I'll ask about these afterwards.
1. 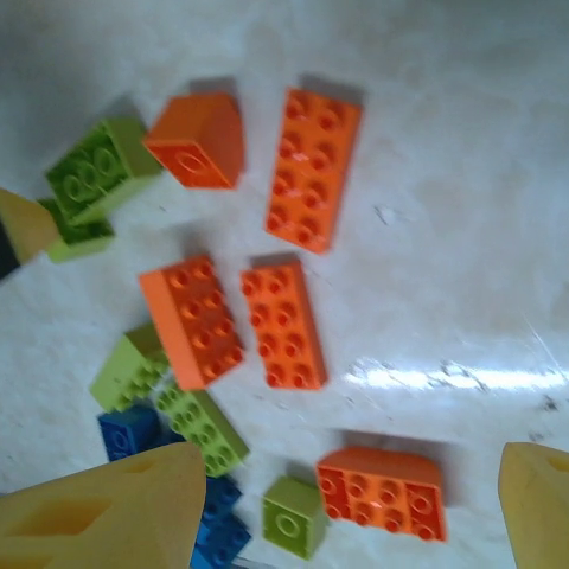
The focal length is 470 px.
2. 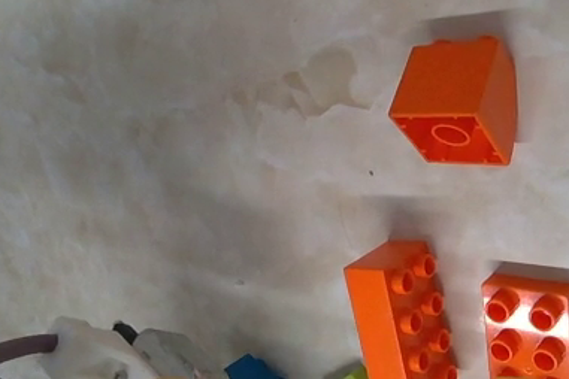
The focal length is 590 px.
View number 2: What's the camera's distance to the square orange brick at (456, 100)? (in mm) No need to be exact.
181mm

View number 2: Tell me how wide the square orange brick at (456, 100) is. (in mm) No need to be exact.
41mm

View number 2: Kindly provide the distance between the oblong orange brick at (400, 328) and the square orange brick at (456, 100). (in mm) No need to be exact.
89mm

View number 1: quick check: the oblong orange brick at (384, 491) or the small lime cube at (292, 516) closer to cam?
the oblong orange brick

